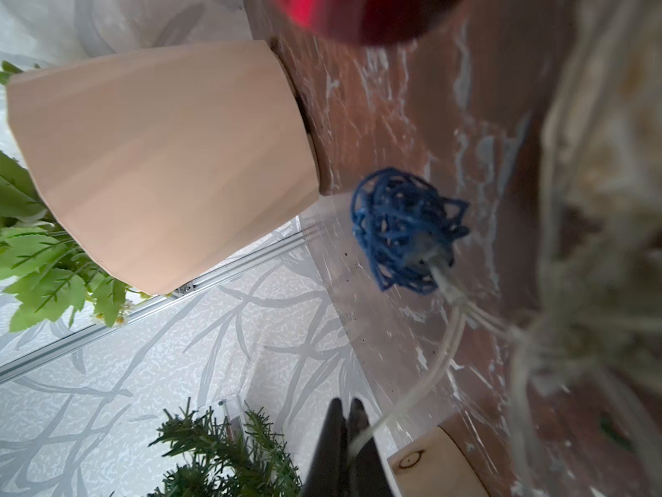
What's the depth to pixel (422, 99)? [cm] That's 9.0 centimetres.
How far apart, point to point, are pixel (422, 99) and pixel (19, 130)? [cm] I get 24.4 centimetres.
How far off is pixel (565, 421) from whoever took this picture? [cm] The depth is 8.4 centimetres.
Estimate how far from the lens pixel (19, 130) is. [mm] 183 millimetres or so.
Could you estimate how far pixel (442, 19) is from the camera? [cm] The camera is 7.1 centimetres from pixel (442, 19).
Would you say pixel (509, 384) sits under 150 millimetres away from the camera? Yep.
